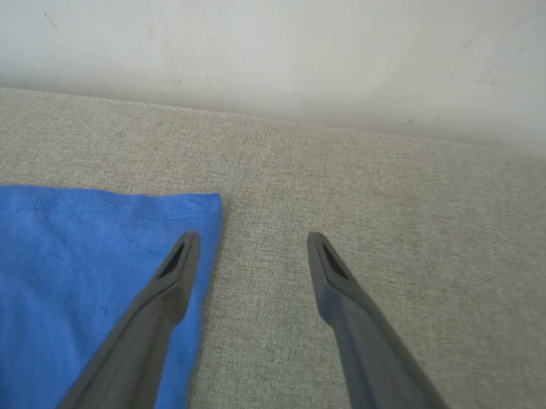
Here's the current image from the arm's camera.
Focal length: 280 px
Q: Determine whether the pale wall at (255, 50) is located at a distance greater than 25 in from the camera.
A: No
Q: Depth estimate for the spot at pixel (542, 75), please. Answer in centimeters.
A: Approximately 24.7 cm.
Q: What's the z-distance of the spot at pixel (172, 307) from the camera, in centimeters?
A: 7.9 cm, roughly.
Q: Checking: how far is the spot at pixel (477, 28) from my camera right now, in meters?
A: That's 0.219 m.
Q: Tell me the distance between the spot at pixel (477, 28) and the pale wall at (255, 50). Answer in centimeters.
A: It's about 17.9 cm.
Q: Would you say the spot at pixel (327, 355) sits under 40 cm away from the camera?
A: Yes
